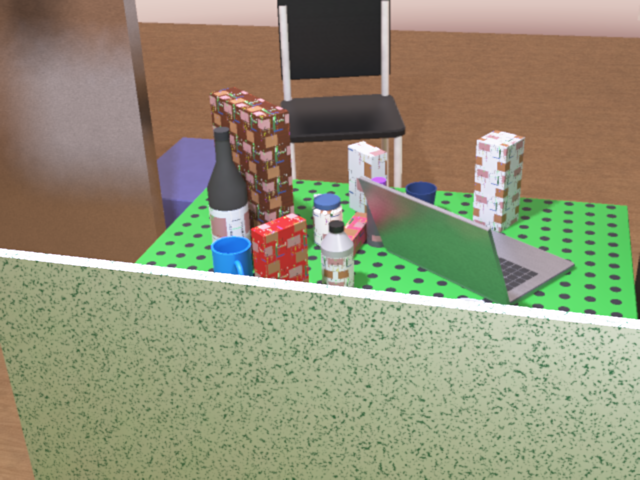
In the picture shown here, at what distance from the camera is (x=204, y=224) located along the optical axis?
191.4 centimetres

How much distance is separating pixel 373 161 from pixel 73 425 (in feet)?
2.723

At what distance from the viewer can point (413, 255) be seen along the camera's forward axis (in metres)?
1.692

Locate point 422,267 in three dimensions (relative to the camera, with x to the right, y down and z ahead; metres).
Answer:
(0.205, 0.055, 1.698)

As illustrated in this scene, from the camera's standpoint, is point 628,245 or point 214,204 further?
point 628,245

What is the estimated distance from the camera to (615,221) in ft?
6.079

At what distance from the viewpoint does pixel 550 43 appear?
18.370 ft

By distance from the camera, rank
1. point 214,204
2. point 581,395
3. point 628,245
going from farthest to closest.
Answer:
point 628,245
point 214,204
point 581,395

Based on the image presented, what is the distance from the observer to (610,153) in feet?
12.775

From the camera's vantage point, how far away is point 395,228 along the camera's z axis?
5.479 ft

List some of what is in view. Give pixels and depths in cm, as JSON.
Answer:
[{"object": "jar", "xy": [324, 214], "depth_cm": 175.1}, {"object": "bottle", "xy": [337, 257], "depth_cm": 157.6}]

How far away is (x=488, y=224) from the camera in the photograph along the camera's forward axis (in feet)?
6.036

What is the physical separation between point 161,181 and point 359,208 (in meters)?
1.417

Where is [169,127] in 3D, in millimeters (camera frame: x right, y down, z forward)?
(-784, -586, 4422)

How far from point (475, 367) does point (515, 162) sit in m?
0.753

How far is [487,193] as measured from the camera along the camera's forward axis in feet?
5.941

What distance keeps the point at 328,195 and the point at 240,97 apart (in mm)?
277

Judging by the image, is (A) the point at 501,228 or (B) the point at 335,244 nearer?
(B) the point at 335,244
